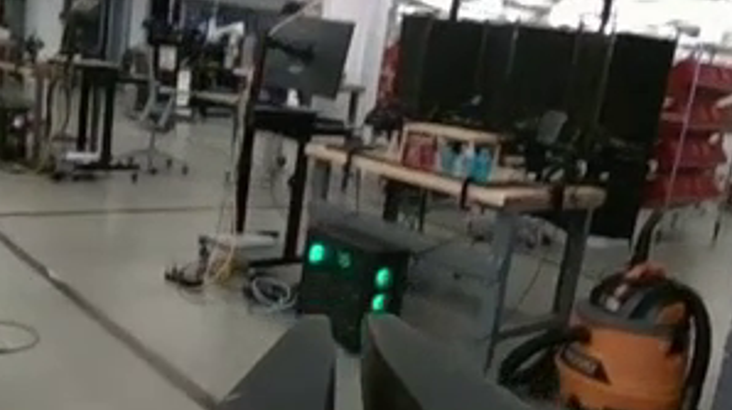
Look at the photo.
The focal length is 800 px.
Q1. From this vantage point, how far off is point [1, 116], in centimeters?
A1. 595.3 centimeters

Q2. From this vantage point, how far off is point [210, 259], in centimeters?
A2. 420.9 centimeters

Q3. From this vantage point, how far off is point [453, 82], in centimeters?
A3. 455.9 centimeters

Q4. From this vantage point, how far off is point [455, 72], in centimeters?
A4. 457.3 centimeters

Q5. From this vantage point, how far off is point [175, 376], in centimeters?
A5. 303.6 centimeters

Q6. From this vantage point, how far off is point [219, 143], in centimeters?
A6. 630.7 centimeters

